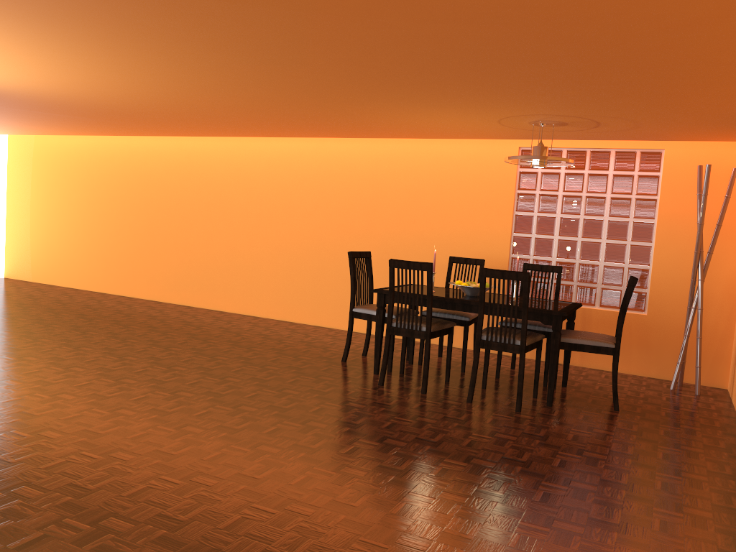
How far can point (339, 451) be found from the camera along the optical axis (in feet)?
9.18

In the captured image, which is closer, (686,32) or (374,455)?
(686,32)

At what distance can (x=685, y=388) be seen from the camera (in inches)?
179

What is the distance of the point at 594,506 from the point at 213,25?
92.0 inches

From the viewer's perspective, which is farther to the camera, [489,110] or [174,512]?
[489,110]

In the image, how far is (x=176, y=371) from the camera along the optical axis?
157 inches

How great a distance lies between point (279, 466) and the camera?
2.58 m

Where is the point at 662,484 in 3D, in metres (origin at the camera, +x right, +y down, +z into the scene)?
(1.25, 0.88, 2.70)

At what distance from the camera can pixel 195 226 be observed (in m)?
6.67

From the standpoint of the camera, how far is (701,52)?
2.32m

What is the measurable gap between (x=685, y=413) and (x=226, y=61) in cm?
329

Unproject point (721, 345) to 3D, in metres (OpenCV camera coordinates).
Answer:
(2.56, 0.50, 4.63)

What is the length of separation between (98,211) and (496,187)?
459 centimetres

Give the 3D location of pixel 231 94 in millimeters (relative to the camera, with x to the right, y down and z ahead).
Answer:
(-815, -1086, 3813)

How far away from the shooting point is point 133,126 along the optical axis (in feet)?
18.5

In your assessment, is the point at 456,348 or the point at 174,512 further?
the point at 456,348

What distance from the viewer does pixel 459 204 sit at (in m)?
5.43

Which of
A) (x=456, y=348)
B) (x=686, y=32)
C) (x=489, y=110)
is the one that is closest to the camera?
(x=686, y=32)

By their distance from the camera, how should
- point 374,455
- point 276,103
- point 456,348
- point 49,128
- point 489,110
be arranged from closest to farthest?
point 374,455 → point 489,110 → point 276,103 → point 456,348 → point 49,128

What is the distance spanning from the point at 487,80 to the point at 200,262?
4398 mm

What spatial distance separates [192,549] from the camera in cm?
190

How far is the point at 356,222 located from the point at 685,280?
2761mm

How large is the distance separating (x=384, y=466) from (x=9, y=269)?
7.04 meters
